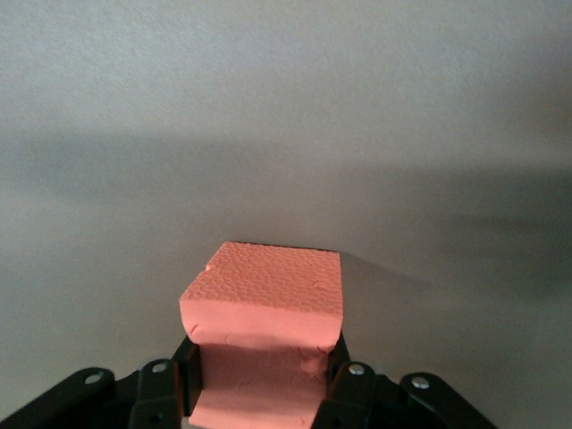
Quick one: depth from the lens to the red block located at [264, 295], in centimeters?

13.3cm

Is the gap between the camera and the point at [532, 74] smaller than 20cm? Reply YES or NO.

YES

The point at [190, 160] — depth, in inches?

6.7in

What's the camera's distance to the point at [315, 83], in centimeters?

15.5cm

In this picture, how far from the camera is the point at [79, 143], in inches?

6.8in

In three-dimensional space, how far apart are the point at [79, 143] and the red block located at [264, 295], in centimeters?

12.4cm

